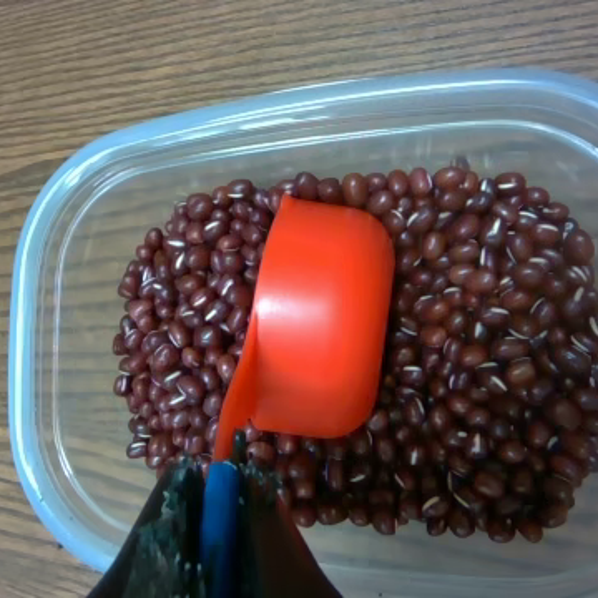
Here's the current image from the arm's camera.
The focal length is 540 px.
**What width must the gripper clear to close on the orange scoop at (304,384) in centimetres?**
3.3

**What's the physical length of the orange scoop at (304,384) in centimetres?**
5.8

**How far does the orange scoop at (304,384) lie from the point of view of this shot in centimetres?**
12.5

